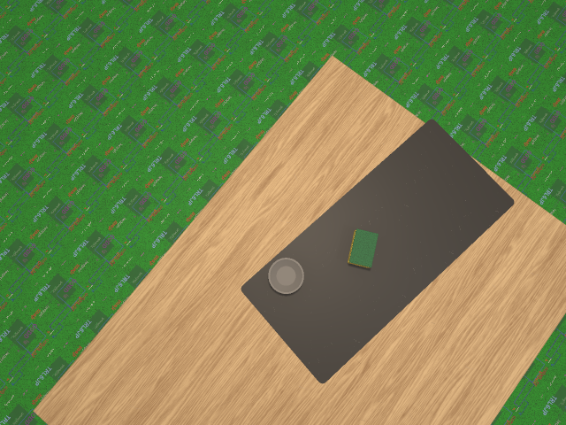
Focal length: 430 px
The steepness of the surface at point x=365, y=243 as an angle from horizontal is 0°.
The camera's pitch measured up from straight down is 10°.
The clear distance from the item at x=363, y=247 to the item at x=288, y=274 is 4 inches.
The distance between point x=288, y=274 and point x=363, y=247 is 8 inches.
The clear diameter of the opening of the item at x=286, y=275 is 3 inches.
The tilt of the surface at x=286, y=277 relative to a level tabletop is 0°.
